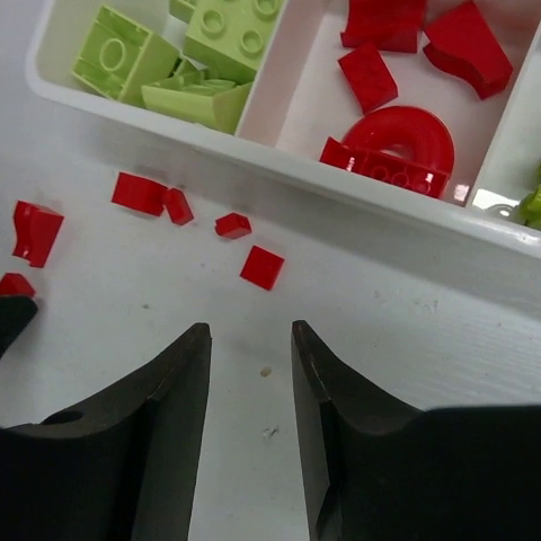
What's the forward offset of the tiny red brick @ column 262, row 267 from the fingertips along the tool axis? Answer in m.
0.051 m
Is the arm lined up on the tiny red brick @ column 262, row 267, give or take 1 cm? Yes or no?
no
